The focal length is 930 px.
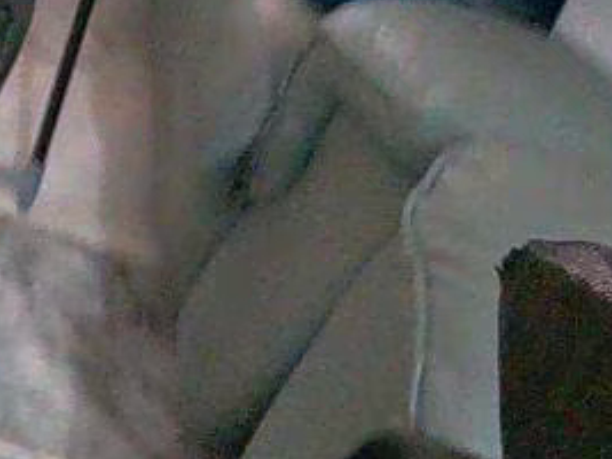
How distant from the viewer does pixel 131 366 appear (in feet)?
3.18

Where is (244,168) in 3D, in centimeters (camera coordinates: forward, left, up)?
(87.3, 6.0, 5.8)

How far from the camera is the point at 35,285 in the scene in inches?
39.80

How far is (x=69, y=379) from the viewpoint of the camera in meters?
0.94

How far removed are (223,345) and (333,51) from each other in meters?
0.30

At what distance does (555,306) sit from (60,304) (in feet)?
3.13

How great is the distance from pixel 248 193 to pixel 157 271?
23.5cm

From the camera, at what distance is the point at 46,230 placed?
1066 millimetres

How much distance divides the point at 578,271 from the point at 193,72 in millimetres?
875

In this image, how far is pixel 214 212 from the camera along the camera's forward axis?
3.067ft

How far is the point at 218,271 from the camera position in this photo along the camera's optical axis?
93.2cm

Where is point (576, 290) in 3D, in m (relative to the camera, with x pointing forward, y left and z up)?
(0.092, -0.025, -0.005)

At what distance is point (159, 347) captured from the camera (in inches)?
39.16

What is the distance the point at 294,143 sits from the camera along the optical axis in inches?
31.94

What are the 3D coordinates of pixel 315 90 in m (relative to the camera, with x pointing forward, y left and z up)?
(0.778, -0.006, 0.117)

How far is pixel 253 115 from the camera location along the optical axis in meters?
0.84
